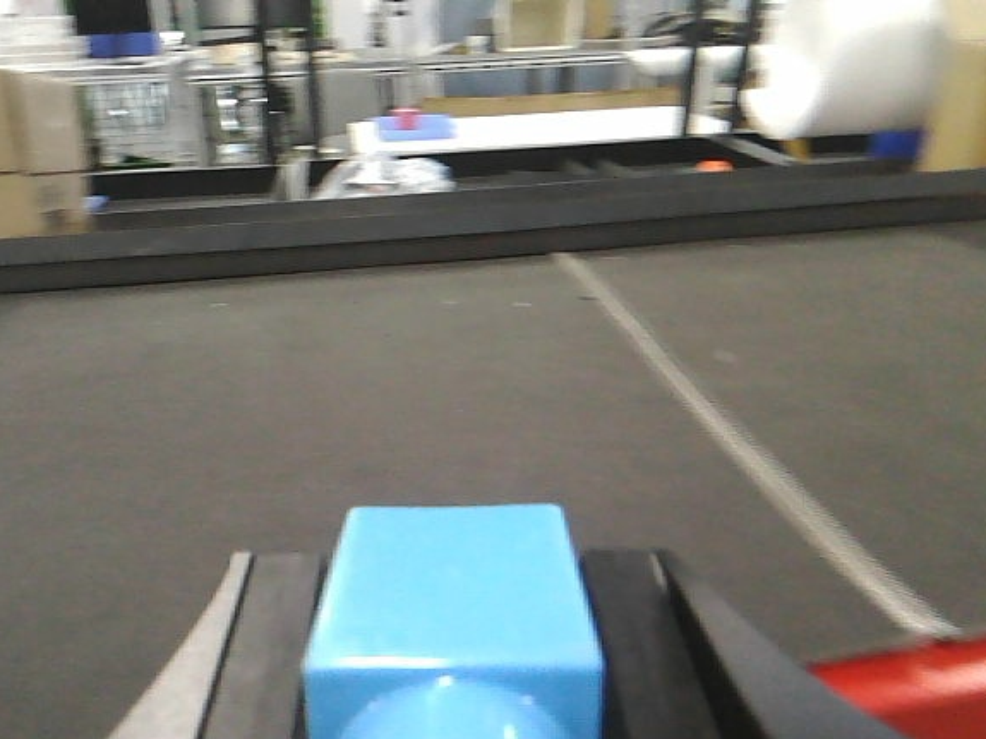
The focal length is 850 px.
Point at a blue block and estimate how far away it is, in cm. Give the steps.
Pixel: (455, 676)
Edges: (306, 664), (602, 664)
Apparent size = 602 - 306 = 296 px
Actual size: about 2.9 cm
Distance from the camera = focal length * actual size / apparent size = 850 * 2.9 / 296 = 8.3 cm
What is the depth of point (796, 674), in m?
0.089
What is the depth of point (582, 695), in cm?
8.3
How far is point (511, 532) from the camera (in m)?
0.106
